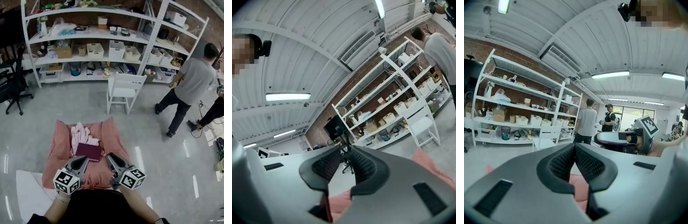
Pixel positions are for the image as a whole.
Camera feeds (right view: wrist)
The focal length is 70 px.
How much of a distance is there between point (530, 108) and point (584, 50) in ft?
7.302

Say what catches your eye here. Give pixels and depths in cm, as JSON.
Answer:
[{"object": "white shelving", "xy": [519, 105], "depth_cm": 119.3}]

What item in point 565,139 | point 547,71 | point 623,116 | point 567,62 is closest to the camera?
point 567,62

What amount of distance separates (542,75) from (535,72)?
0.204 m

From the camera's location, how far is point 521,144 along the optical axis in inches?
54.72

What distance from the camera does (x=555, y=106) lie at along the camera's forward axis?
93.10 inches

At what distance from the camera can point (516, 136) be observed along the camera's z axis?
134.7 cm

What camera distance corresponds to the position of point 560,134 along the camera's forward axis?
6.886ft

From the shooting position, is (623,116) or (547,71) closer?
(547,71)

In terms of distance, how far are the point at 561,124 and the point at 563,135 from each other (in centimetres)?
47.8

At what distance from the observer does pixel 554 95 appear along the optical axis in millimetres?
2484

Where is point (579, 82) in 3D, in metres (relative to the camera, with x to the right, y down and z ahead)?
(0.177, -1.376, 2.882)

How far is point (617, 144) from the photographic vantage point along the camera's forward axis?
0.129m

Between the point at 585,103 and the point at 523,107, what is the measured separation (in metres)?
3.400

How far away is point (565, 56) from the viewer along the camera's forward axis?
1.608 metres

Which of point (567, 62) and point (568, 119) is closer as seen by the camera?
point (567, 62)

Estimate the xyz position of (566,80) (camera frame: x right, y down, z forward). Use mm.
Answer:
(-343, -1096, 2138)

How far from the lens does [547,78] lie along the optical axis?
62.19 inches
